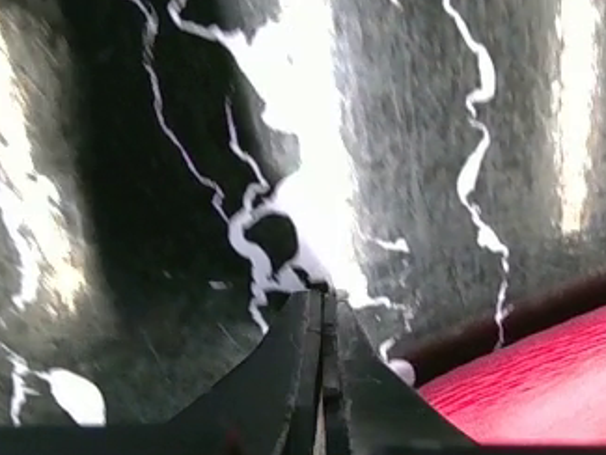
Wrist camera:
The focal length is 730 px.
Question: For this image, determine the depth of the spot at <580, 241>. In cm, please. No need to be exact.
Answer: Roughly 16 centimeters from the viewpoint.

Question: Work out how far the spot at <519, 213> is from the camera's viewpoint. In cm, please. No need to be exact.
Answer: Its depth is about 15 centimeters.

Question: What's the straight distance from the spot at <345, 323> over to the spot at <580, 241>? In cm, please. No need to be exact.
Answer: Approximately 7 centimeters.

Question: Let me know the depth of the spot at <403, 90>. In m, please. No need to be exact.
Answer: About 0.13 meters from the camera.

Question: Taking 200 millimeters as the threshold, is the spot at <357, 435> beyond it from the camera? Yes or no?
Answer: no

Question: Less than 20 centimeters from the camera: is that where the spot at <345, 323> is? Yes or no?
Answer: yes

